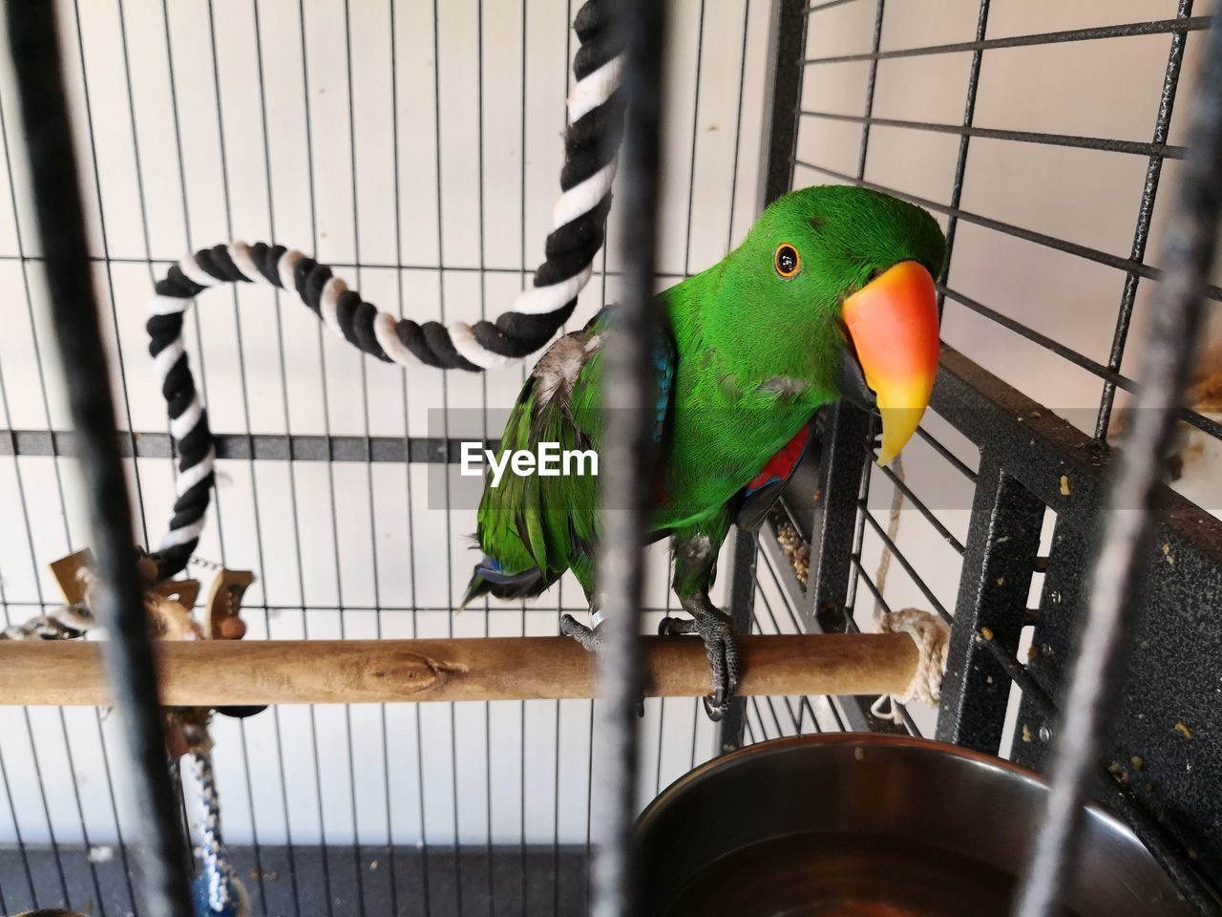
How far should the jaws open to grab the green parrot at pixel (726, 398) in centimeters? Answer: 10.4 cm
